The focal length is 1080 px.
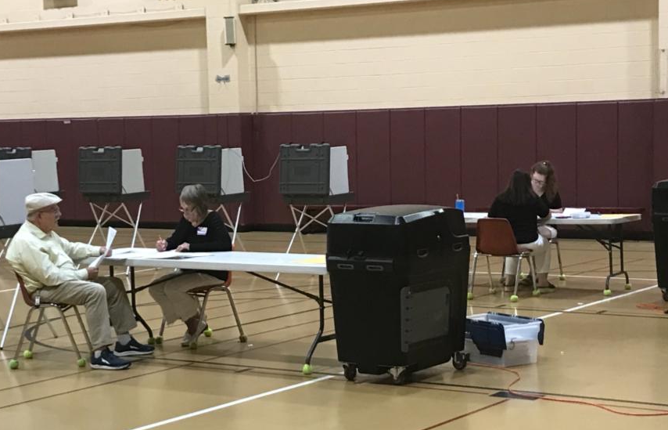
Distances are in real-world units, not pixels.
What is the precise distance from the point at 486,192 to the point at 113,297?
27.6ft

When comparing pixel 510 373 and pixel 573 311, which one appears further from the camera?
pixel 573 311

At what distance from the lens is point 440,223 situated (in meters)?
6.32

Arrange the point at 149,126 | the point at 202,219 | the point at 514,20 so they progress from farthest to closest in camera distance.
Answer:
1. the point at 149,126
2. the point at 514,20
3. the point at 202,219

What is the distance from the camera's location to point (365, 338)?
6.27m

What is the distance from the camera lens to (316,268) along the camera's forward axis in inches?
258

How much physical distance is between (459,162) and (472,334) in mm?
8332

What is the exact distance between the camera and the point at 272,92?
16.5 m

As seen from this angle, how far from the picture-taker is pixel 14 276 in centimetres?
1183

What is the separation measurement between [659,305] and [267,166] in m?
8.66

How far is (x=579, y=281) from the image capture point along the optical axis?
1055 centimetres

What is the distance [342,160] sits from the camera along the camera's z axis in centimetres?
1264

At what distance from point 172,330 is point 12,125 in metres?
11.0

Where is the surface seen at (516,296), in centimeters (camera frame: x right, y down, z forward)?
(160, 71, 948)

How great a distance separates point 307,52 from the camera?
1612 centimetres

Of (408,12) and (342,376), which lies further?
(408,12)

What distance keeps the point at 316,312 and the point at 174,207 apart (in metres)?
8.26

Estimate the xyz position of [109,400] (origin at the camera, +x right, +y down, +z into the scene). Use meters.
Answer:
(-1.29, 1.06, 6.19)

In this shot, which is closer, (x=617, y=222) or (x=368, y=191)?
(x=617, y=222)

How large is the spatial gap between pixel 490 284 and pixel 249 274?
9.48ft

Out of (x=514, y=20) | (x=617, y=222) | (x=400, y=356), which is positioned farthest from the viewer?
(x=514, y=20)

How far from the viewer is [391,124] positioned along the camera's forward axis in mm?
15461

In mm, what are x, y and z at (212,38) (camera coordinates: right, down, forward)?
(-1838, -2659, 16340)
